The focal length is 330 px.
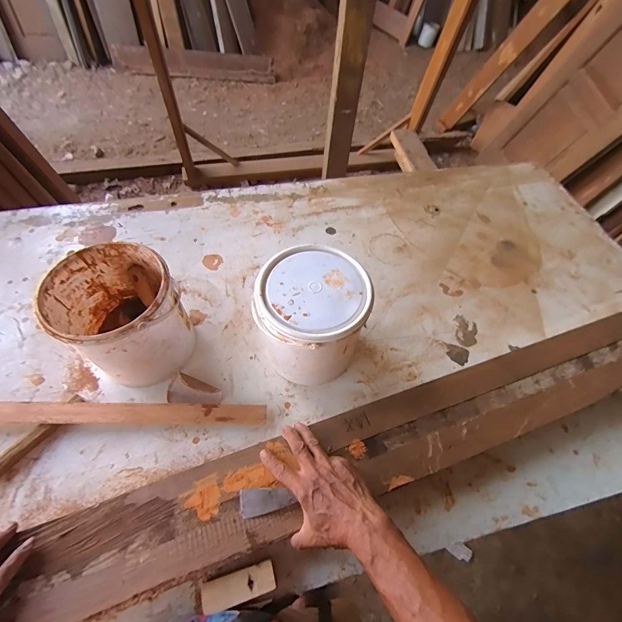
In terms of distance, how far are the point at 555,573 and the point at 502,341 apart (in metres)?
1.071

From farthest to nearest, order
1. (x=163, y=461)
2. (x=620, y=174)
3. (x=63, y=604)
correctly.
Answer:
(x=620, y=174) > (x=163, y=461) > (x=63, y=604)

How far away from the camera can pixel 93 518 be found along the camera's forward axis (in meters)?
0.450

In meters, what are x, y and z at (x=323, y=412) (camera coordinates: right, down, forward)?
(0.022, 0.183, 0.592)

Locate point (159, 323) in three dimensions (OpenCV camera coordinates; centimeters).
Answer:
(-22.9, 1.9, 49.5)

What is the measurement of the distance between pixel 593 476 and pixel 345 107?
1557 mm

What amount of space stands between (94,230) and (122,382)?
409 mm

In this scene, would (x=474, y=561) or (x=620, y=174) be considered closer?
(x=474, y=561)

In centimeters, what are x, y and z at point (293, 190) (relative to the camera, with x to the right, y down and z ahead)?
(-4.8, -33.1, 90.0)

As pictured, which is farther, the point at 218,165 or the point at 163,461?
the point at 218,165

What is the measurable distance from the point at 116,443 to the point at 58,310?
0.770 feet

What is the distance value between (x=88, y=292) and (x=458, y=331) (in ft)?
2.367

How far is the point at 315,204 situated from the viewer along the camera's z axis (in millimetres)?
877

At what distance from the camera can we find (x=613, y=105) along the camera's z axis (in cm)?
160.2

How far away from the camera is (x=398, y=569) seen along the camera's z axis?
0.350 meters

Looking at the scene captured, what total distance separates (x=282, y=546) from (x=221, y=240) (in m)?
0.628

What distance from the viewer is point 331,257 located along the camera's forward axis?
21.09 inches

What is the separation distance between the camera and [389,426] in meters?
0.537

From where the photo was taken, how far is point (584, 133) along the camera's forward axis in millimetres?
1729

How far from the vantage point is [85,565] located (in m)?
0.421

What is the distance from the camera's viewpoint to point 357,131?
258.7 cm

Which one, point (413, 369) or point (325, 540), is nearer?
point (325, 540)

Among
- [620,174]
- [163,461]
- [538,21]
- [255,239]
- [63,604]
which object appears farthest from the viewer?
[538,21]
